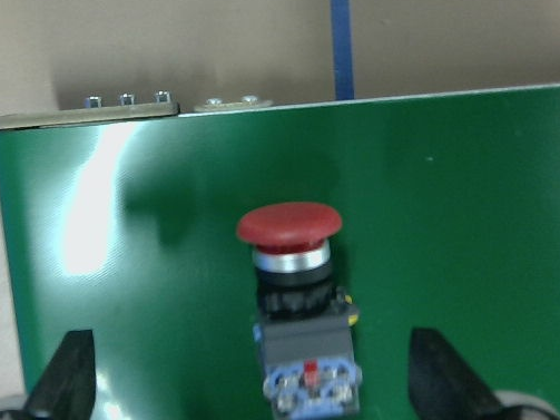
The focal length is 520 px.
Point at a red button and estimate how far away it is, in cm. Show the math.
Position in the image: (284, 227)
Edge pixels: (237, 232), (341, 223)
Size in the image = sqrt((341 - 237)**2 + (232 - 223)**2) = 104 px
True size ~ 4.3 cm
Distance from the camera = focal length * true size / size in the image = 520 * 4.3 / 104 = 21.5 cm
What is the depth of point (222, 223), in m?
0.216
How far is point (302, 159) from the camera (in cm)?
21.3
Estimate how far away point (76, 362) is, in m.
0.127
